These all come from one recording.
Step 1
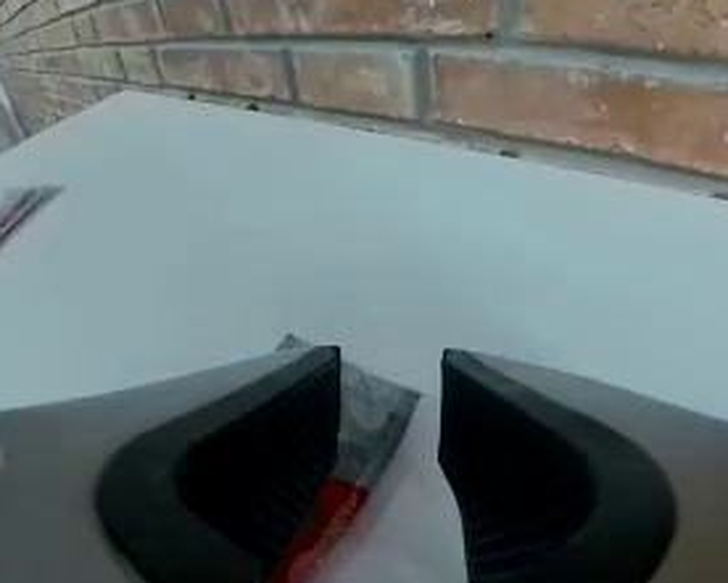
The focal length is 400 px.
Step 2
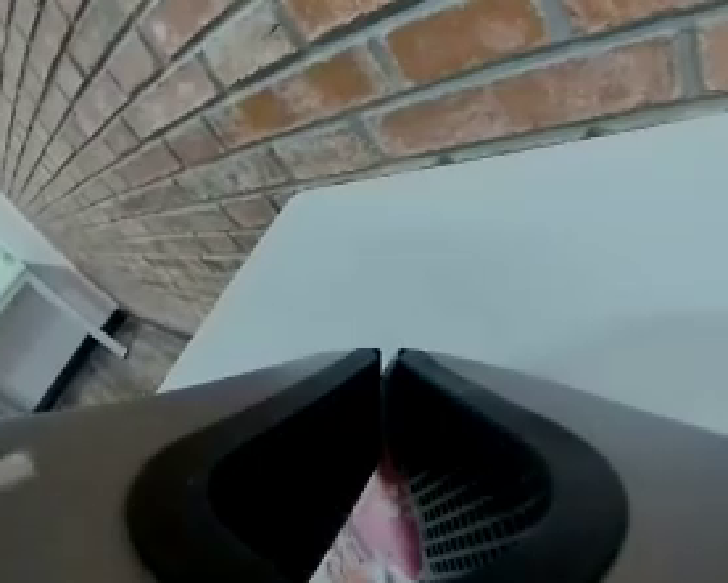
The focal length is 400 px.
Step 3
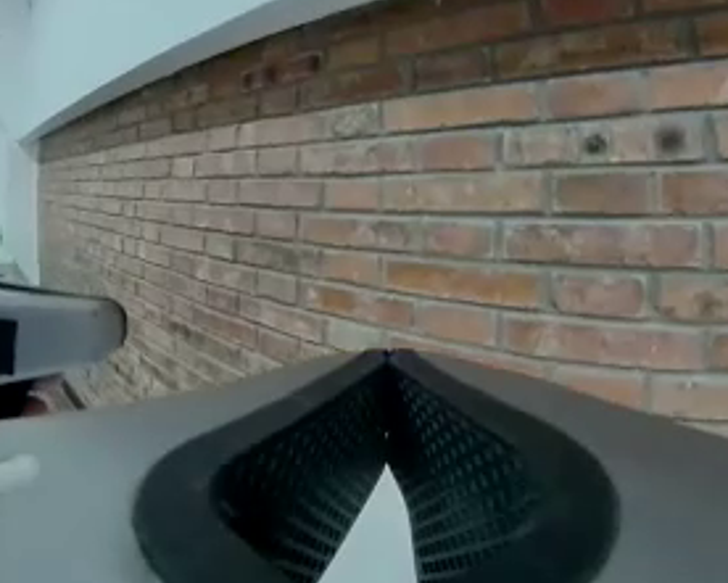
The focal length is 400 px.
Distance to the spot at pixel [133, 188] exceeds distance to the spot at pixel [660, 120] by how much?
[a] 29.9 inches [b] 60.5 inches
[a]
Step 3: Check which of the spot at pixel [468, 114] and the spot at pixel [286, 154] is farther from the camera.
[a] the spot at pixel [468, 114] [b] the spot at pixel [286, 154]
[b]
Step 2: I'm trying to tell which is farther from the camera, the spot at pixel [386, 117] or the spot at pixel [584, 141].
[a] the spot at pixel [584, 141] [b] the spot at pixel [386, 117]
[b]
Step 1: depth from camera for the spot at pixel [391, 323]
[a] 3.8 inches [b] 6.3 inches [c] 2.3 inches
[b]
